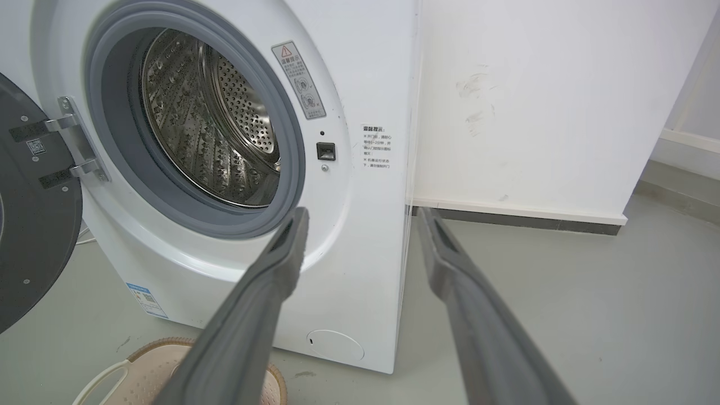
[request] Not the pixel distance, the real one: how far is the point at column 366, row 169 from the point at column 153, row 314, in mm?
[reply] about 694 millimetres
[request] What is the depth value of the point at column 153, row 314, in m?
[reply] about 0.661 metres
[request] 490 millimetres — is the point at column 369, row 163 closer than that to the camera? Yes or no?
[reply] yes
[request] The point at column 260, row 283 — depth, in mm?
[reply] about 75 millimetres
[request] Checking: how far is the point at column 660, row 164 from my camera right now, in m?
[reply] about 1.103 metres
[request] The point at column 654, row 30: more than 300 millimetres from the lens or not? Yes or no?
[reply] yes
